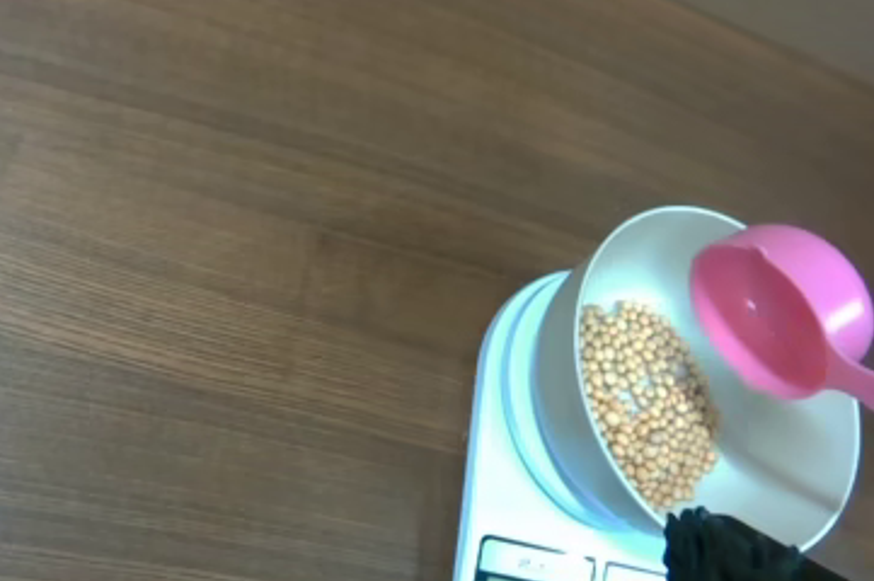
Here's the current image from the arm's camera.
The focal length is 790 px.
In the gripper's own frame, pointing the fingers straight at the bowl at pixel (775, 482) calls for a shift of 0.227 meters to the right and 0.196 meters down.
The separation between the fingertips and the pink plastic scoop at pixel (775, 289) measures 0.293 meters.
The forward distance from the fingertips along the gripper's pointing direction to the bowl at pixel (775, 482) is 0.235 meters.
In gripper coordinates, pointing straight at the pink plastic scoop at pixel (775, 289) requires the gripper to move down.
